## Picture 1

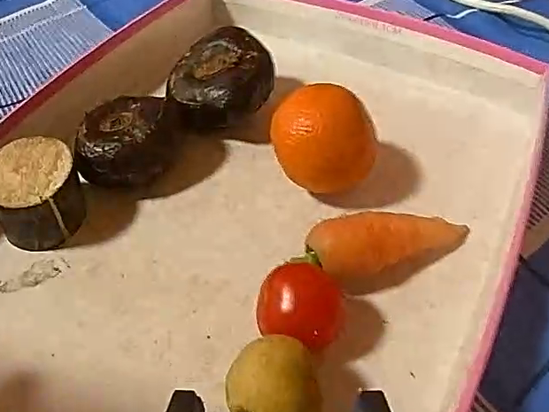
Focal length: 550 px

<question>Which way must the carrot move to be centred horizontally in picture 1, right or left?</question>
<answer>left</answer>
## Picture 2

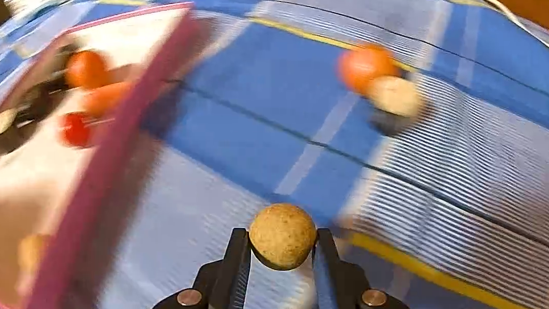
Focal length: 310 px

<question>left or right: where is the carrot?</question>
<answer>left</answer>
